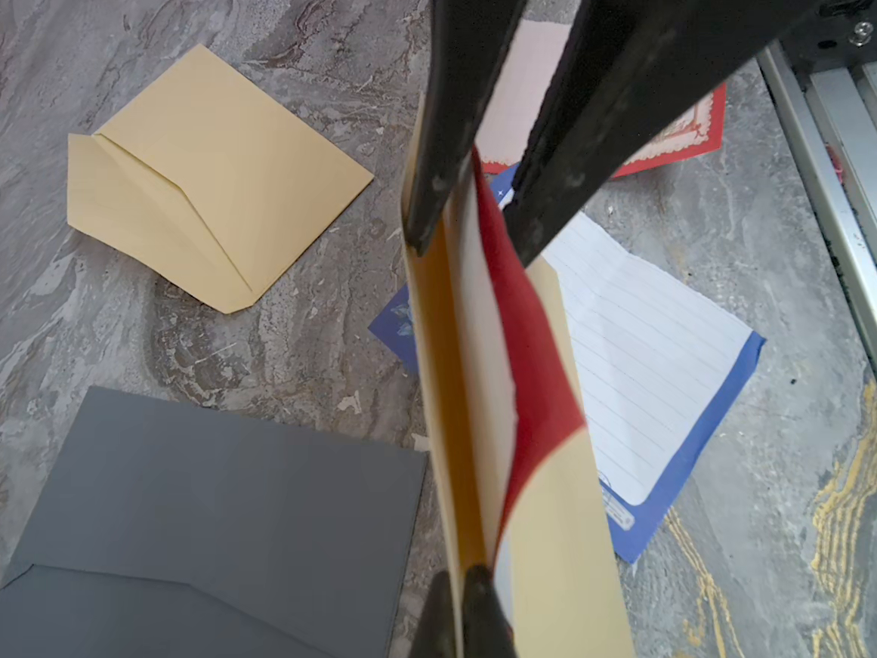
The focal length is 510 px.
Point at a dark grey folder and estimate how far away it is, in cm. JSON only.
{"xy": [191, 616], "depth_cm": 25.0}
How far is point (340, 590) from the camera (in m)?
0.243
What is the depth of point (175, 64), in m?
0.407
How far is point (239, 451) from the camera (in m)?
0.278
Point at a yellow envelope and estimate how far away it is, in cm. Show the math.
Location: (206, 182)
Opposite edges: (141, 261), (267, 96)
Span in pixels = √((267 - 141)² + (261 - 96)²) = 208 px
Real span ≈ 14.4 cm
Depth = focal length × real span / span in pixels = 510 × 14.4 / 208 = 35.3 cm
